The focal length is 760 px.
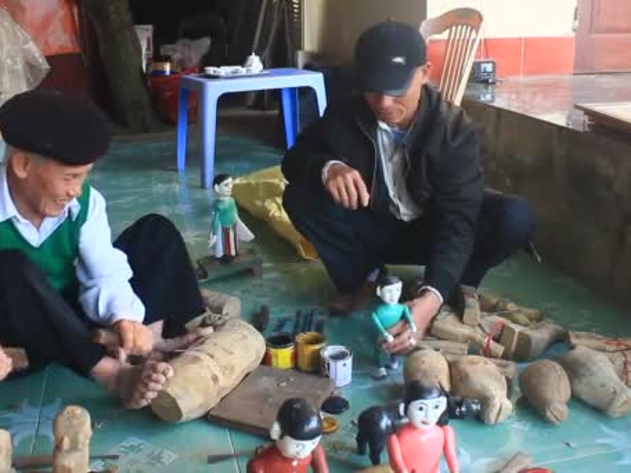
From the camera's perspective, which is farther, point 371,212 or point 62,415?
point 371,212

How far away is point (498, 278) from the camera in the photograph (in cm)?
235

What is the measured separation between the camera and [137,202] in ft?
10.6

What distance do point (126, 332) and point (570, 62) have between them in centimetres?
288

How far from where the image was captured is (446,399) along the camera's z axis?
120 centimetres

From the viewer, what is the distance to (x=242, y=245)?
8.66ft

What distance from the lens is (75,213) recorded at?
58.6 inches

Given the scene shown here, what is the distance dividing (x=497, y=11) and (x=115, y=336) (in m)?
2.64

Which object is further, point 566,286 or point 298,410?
point 566,286

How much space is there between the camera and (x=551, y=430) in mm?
1523

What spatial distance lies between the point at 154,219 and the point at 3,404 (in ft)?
1.71

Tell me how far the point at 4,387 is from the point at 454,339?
1054 mm

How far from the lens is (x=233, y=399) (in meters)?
1.59

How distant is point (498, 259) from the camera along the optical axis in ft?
6.66

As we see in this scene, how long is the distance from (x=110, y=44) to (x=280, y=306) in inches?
134

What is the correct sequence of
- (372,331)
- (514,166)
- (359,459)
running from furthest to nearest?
(514,166) > (372,331) > (359,459)

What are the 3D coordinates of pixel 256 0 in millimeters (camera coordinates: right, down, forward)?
(-436, -1748, 5600)

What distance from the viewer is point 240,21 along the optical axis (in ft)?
18.9

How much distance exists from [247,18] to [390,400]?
15.0ft

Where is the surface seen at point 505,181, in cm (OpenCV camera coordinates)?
(69, -20, 277)

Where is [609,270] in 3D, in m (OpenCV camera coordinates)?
(0.85, 0.10, 2.22)

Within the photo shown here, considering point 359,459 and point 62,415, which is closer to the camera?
point 62,415

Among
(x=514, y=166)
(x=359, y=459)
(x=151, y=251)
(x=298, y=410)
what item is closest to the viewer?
(x=298, y=410)
